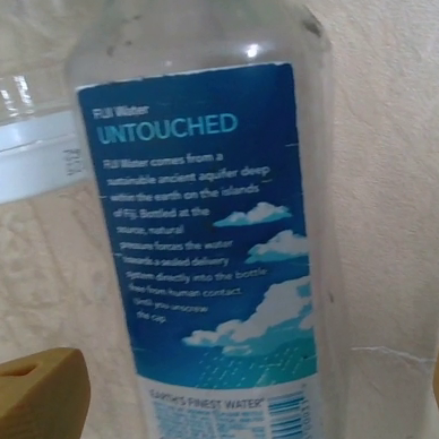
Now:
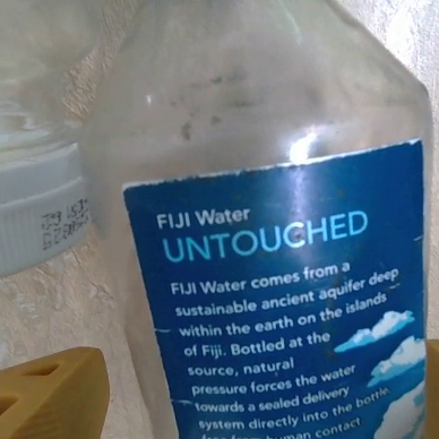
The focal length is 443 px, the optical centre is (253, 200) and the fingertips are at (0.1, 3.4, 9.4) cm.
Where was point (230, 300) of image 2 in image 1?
[138, 174]
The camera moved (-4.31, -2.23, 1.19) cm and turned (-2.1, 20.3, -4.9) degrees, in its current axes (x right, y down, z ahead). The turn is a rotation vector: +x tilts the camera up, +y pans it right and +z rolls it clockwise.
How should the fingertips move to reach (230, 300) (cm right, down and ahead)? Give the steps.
In image 1: (138, 174)
Lens distortion: small
With the camera's turn undone = (138, 174) rotated by (2.1, -20.3, 4.9) degrees = (-52, 132)
Disparity in x = -52 − 230 = -282 px
Pixels from centre = -52 − 253 = -305 px
Depth = (focal length × move right − pixels from centre × move ahead) / disparity = (443 × (-4.31) − (-305) × 1.19) / (-282) = (-1909.33 − (-362.95)) / (-282) = -1546.38 / (-282) = 5.5 cm
Right of the camera = (x − centre x) × depth / focal length = (230 − 253) × 5.5 / 443 = -0.3 cm
Down from the camera = (y − centre y) × depth / focal length = (300 − 200) × 5.5 / 443 = 1.2 cm
Offset = (right, down, depth) − fingertips = (-0.3, 1.2, 5.5) − (0.1, 3.4, 9.4) = (-0.4, -2.2, -3.9) cm
If I closed now, would that point be between the fingertips? no
